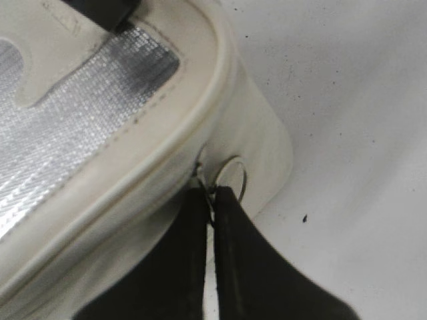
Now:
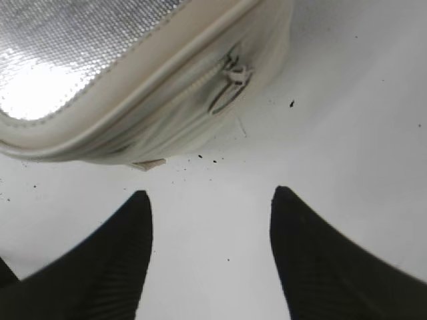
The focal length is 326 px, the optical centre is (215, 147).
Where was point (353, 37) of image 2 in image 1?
[365, 140]
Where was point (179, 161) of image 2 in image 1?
hidden
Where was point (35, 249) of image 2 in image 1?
out of view
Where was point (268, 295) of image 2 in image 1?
out of view
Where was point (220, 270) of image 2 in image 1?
out of view
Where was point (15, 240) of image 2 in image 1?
out of view
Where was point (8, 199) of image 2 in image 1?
out of view
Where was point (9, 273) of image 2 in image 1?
out of view
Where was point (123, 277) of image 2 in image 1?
on the gripper
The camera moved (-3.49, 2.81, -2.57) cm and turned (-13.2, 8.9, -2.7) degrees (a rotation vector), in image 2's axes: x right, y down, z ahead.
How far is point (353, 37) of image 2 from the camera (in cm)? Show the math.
Same point in image 1: (365, 140)
Lens distortion: small
With the camera's turn undone = (365, 140) rotated by (13.2, -8.9, 2.7) degrees = (312, 71)
Disparity in x = 312 - 353 = -41 px
Pixels from centre = 312 - 215 = 97 px
Depth = (focal length * move right - pixels from centre * move ahead) / disparity = (326 * (-3.49) - 97 * (-2.57)) / (-41) = (-1137.74 - (-249.29)) / (-41) = -888.45 / (-41) = 21.7 cm
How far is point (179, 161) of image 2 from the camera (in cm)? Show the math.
Same point in image 1: hidden, so can't triangulate
Depth by eye ~ 23.0 cm
